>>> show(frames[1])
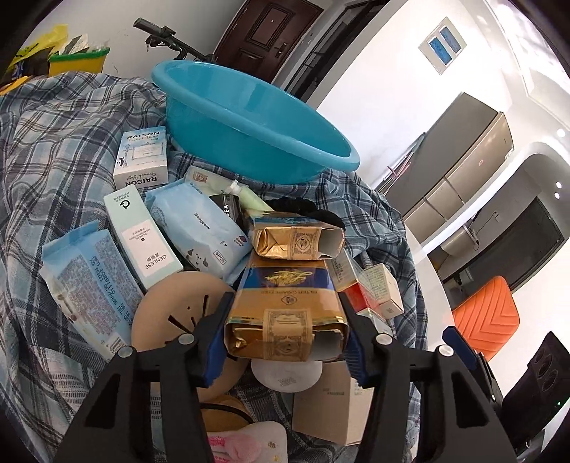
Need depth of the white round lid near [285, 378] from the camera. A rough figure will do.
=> Somewhere near 10 centimeters.
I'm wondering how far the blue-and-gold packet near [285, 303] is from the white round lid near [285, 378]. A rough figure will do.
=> About 4 centimeters apart.
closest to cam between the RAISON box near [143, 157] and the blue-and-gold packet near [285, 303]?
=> The blue-and-gold packet is the nearer one.
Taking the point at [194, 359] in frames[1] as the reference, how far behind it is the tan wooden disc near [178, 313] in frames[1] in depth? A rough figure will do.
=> By about 3 centimeters.
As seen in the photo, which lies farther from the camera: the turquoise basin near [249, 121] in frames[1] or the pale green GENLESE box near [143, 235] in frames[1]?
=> The turquoise basin lies farther out.
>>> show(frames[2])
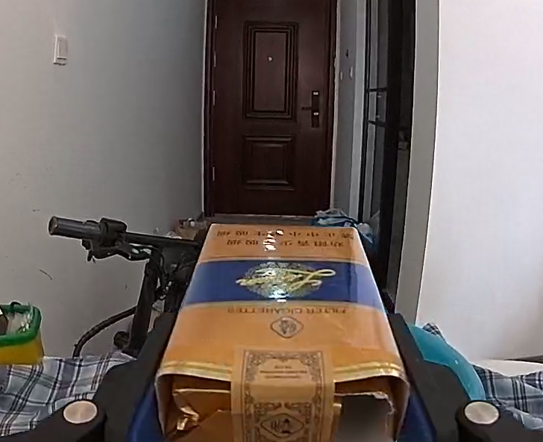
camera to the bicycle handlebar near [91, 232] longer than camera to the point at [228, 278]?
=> yes
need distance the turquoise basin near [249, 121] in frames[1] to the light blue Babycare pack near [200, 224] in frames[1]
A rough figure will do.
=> Close to 10 centimeters.
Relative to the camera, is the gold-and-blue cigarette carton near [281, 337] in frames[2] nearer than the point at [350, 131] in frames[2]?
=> yes
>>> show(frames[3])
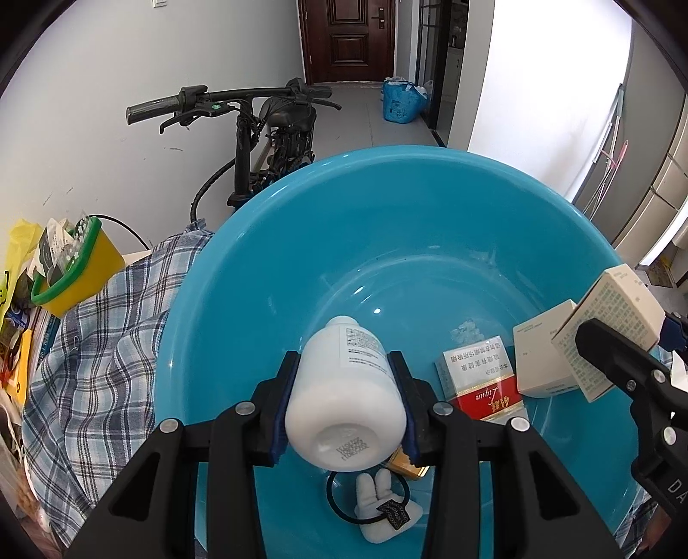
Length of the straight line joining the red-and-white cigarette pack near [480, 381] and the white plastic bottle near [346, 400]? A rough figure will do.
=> Just about 14 centimeters.
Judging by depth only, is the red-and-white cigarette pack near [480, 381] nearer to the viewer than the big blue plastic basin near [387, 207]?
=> yes
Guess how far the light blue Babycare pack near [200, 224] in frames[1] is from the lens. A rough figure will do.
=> 14 centimeters or so.
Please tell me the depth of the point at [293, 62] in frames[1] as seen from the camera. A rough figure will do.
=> About 251 centimeters.
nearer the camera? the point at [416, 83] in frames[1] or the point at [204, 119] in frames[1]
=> It looks like the point at [204, 119] in frames[1] is nearer.
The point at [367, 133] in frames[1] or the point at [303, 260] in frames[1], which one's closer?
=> The point at [303, 260] in frames[1].
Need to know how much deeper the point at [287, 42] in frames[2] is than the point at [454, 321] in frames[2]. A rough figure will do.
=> Just about 225 centimeters.
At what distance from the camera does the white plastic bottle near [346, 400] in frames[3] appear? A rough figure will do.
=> 7 centimeters from the camera.
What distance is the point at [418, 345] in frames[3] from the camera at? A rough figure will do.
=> About 21 centimeters.
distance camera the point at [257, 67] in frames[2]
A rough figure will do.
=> 409 centimeters or so.
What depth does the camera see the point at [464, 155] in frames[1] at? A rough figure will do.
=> Around 114 centimeters.
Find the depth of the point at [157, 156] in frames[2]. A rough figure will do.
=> Looks like 263 centimeters.
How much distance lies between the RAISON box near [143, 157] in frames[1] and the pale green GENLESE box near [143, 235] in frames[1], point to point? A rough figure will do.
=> Straight line: 10 centimeters.
